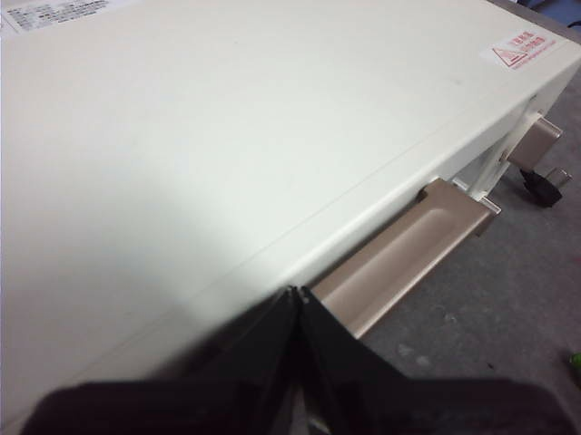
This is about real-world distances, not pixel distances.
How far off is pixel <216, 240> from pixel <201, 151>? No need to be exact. ~43 millimetres
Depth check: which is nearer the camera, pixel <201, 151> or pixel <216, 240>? pixel <216, 240>
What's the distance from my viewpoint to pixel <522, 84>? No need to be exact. ~210 millimetres
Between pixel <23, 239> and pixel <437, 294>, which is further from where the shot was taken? pixel <437, 294>
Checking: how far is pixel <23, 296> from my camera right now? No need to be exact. ~121 millimetres
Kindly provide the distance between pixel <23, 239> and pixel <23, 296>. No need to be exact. ~21 millimetres
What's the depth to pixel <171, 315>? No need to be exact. ~121 millimetres
